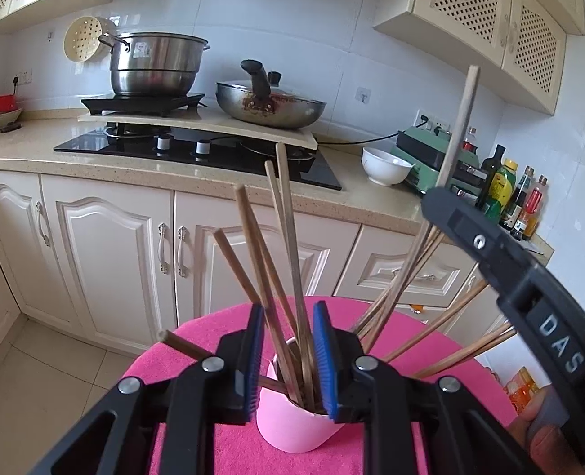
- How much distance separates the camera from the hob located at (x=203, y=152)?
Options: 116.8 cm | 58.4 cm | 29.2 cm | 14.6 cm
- 58.4 cm
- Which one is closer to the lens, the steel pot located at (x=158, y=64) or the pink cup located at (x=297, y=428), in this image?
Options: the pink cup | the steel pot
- the pink cup
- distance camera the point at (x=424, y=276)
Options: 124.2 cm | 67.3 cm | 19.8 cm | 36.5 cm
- 67.3 cm
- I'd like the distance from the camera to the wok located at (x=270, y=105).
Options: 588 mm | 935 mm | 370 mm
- 588 mm
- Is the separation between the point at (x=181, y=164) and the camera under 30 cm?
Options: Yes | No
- No
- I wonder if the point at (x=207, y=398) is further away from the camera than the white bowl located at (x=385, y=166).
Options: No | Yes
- No
